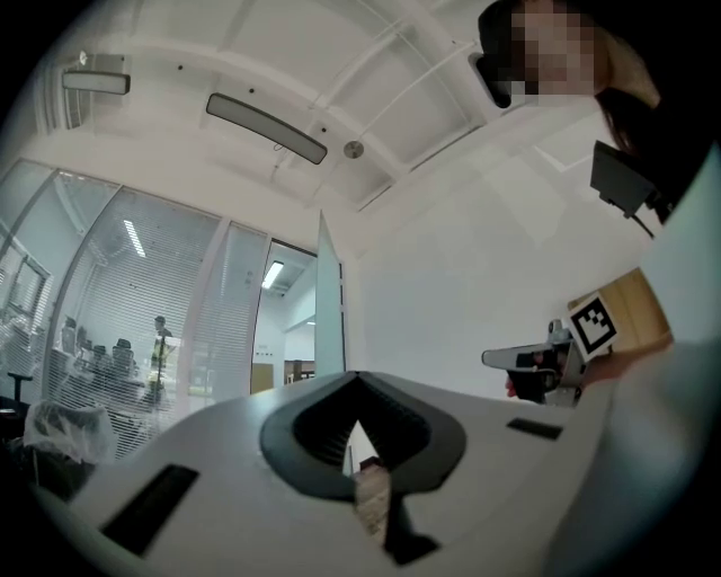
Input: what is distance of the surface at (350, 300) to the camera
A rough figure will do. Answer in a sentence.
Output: In this image, the depth of the surface at (350, 300) is roughly 202 cm.
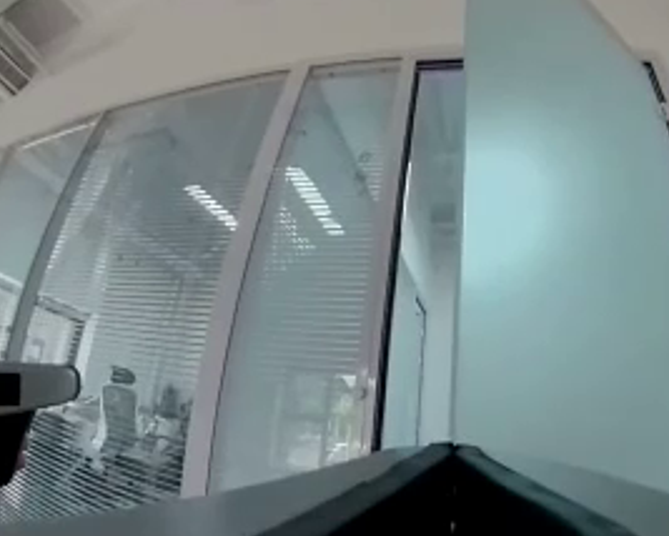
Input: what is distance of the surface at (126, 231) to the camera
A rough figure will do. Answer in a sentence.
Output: In this image, the depth of the surface at (126, 231) is roughly 148 cm.
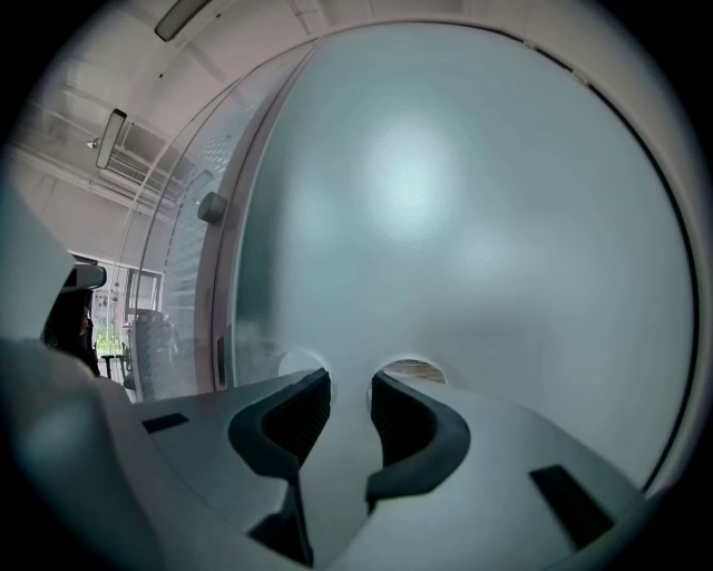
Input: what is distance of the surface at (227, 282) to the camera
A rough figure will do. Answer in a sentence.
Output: In this image, the depth of the surface at (227, 282) is roughly 13 cm.
